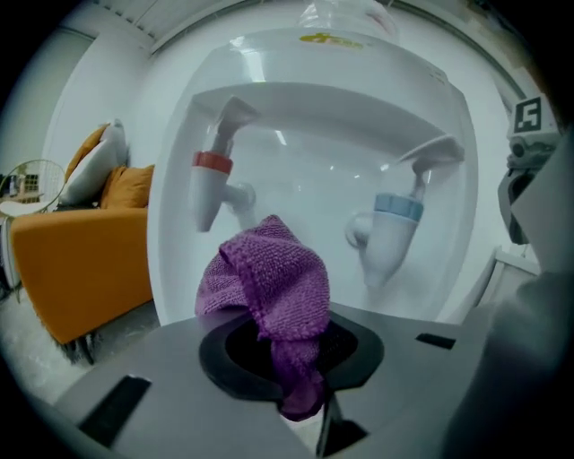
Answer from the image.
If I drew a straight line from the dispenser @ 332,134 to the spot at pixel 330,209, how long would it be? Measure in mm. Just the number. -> 263
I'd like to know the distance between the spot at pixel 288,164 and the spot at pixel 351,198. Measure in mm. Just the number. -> 233
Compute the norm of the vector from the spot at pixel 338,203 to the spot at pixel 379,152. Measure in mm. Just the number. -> 237
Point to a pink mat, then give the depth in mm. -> pink mat not found
